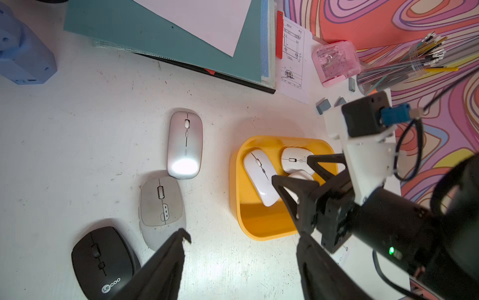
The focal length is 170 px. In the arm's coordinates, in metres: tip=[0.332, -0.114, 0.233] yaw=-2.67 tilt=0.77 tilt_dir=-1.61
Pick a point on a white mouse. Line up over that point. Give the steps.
White mouse: pixel (257, 163)
Spot straight below the gripper: (186, 200)
Offset right in the image ≈ 0.126 m
Offset up in the image ≈ 0.064 m
Image right, in the arm's axes = (cos(yaw), sin(yaw)) = (cos(-2.67), sin(-2.67)) = (-0.891, -0.454)
Image up, in the arm's axes = (-sin(yaw), cos(yaw)) = (0.454, -0.891)
Move = offset right * image right + offset up * image up = 0.126 * (-0.891, -0.454) + 0.064 * (0.454, -0.891) = (-0.083, -0.114) m
New position = tip + move = (0.332, -0.114) + (-0.083, -0.114) = (0.249, -0.228) m
Distance to move = sqrt((-0.083)^2 + (-0.114)^2) = 0.141 m
Already lined up (within 0.02 m)? 0.141 >= 0.02, so no
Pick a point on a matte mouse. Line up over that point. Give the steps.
Matte mouse: pixel (185, 138)
Spot straight below the gripper: (186, 200)
Offset right in the image ≈ -0.010 m
Offset up in the image ≈ 0.098 m
Image right, in the arm's axes = (cos(yaw), sin(yaw)) = (cos(-2.67), sin(-2.67)) = (-0.891, -0.454)
Image up, in the arm's axes = (-sin(yaw), cos(yaw)) = (0.454, -0.891)
Move = offset right * image right + offset up * image up = -0.010 * (-0.891, -0.454) + 0.098 * (0.454, -0.891) = (0.053, -0.083) m
New position = tip + move = (0.332, -0.114) + (0.053, -0.083) = (0.385, -0.197) m
Distance to move = sqrt(0.053^2 + (-0.083)^2) = 0.098 m
Already lined up (within 0.02 m)? 0.098 >= 0.02, so no
